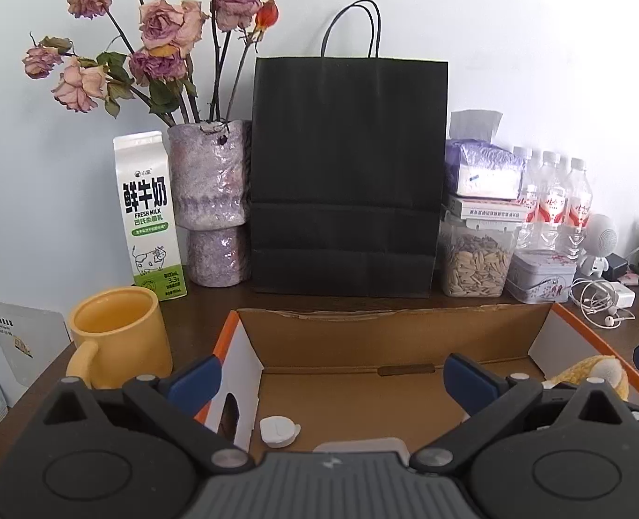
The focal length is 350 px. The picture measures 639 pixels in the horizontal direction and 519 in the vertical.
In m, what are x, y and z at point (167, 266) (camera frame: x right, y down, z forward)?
(-0.212, 0.009, 0.456)

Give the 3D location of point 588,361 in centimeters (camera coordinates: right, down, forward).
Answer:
(16.7, 6.2, 16.3)

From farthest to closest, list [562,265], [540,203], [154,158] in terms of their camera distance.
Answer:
[540,203], [562,265], [154,158]

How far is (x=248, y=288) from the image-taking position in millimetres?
515

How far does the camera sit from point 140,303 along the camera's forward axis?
0.324m

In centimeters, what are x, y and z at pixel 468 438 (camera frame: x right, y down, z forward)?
(3.2, 3.8, 6.3)

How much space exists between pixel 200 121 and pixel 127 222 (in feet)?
0.536

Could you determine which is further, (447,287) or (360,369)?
(447,287)

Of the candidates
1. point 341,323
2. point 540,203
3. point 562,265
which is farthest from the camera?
point 540,203

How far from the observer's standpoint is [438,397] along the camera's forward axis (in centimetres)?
29.1

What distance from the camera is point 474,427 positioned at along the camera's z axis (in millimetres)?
66

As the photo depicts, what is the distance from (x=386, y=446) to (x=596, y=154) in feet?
2.154

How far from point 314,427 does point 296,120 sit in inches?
14.19

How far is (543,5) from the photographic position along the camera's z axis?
1.330ft

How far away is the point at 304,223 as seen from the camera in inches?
18.53

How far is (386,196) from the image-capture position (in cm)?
44.7

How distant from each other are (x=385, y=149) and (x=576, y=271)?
454 mm

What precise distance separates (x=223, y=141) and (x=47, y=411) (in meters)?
0.413

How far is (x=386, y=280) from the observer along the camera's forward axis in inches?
18.99

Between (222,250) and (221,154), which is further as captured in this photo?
(222,250)

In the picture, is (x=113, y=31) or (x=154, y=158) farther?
(x=113, y=31)

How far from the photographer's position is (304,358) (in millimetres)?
324

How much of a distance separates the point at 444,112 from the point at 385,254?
0.678 feet
